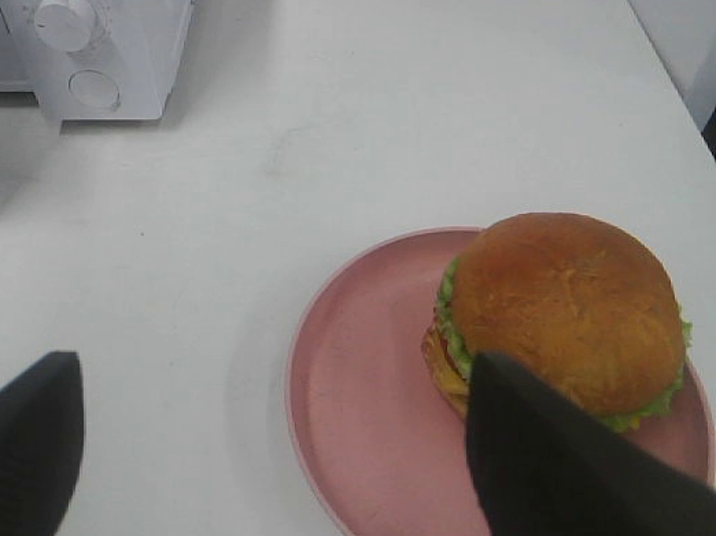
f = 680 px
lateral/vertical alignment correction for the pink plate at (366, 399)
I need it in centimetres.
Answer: Move 5.3 centimetres right and 15.3 centimetres down.
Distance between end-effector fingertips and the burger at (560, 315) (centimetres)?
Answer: approx 20.8 centimetres
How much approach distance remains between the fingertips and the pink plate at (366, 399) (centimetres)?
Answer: 21.3 centimetres in the pointing direction.
